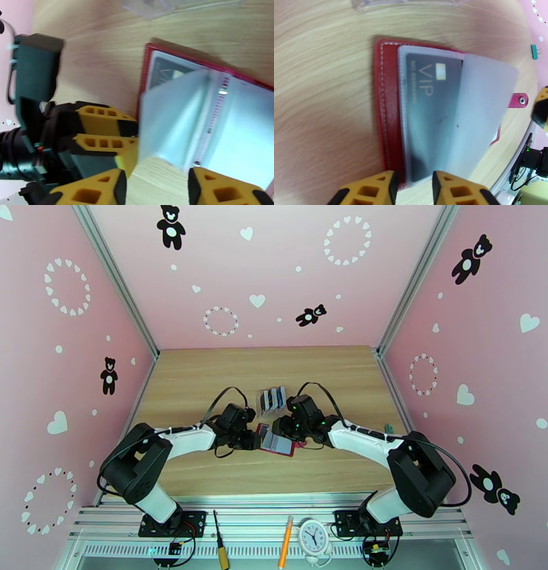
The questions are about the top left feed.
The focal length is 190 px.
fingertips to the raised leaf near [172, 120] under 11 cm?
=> yes
